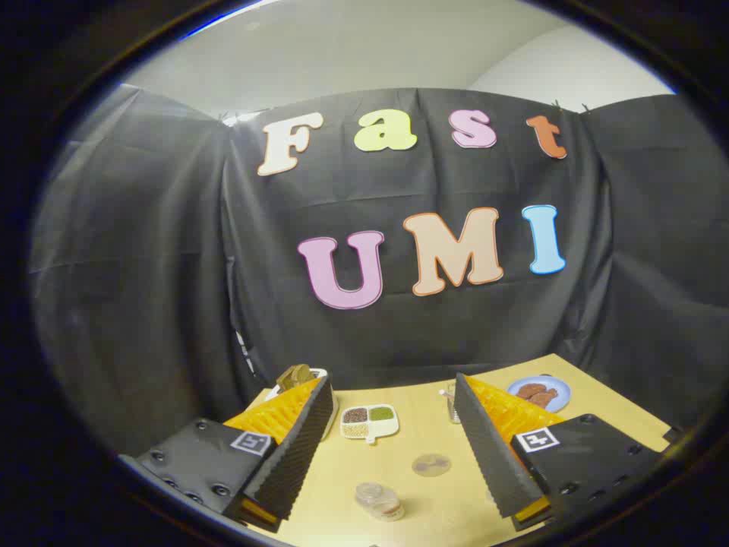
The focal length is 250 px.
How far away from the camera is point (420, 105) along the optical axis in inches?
29.19

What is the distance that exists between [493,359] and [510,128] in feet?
3.536

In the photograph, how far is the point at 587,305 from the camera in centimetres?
71.7

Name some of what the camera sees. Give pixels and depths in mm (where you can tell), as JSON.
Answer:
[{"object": "small clear bottle", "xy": [380, 501]}, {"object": "white divided dish", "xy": [369, 422], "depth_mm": 536}, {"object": "blue plate", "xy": [563, 394], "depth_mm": 428}, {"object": "light wooden table", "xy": [431, 509]}, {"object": "clear glass cup", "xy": [450, 404]}]

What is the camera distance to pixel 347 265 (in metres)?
0.831

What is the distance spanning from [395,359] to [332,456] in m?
0.492

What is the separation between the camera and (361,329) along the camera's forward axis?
2.782 ft

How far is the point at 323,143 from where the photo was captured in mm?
790

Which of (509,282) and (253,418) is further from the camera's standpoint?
(509,282)

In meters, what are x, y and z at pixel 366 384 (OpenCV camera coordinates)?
(-0.005, 0.481, 0.864)

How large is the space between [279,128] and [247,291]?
72.8 cm

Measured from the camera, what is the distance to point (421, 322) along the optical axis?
0.820 metres

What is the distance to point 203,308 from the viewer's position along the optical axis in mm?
726

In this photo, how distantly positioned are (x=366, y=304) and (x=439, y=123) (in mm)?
817

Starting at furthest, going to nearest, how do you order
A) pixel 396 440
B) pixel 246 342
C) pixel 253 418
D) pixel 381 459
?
1. pixel 246 342
2. pixel 396 440
3. pixel 381 459
4. pixel 253 418

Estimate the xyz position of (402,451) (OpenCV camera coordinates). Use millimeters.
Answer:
(65, 454, 413)

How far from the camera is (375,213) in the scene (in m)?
0.797
